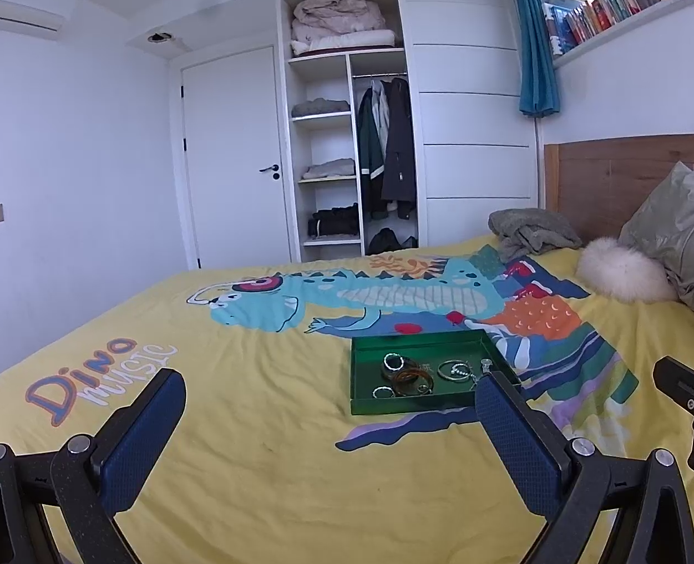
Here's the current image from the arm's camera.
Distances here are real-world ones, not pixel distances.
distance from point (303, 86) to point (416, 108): 0.8 metres
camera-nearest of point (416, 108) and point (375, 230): point (416, 108)
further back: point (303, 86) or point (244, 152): point (244, 152)
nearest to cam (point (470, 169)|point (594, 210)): point (594, 210)
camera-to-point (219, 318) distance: 0.9 metres
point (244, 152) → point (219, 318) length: 1.9 metres
